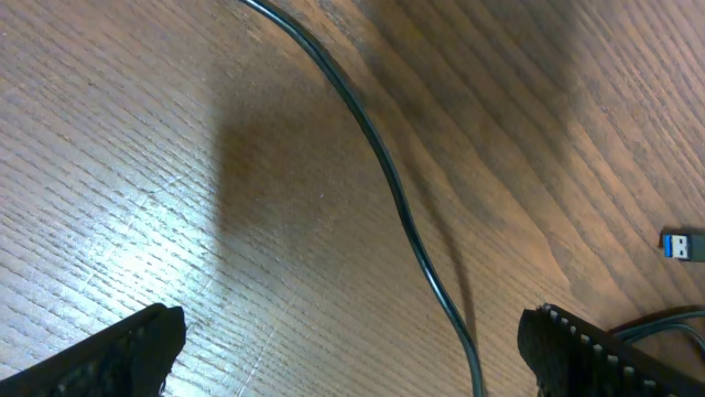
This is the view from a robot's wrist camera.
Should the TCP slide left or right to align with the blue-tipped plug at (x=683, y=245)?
Right.

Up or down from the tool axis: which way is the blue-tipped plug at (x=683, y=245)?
Down.

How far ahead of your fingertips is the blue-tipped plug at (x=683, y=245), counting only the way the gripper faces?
0.091 metres.

